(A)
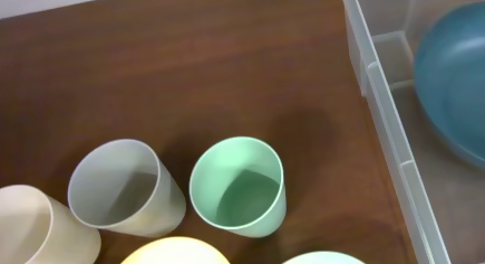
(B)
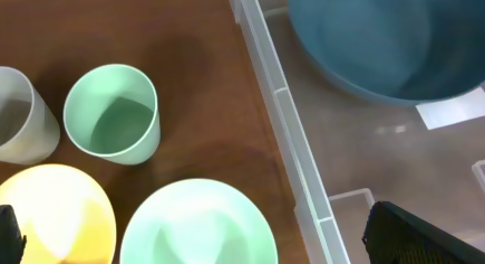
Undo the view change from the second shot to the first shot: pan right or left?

right

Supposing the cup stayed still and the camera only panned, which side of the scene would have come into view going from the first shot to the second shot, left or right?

right

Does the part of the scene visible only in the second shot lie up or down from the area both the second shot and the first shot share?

down

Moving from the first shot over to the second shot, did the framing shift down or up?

down

